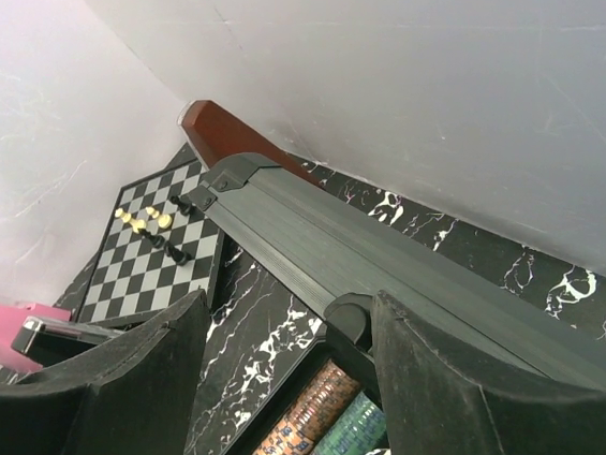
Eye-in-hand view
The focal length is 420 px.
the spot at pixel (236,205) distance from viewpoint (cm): 23.1
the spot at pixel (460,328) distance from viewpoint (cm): 15.2
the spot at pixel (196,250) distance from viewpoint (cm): 62.7
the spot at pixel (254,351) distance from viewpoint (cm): 50.4
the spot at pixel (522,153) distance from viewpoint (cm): 31.6
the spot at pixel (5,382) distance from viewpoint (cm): 76.7
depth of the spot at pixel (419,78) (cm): 32.4
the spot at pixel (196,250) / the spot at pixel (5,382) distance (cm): 50.2
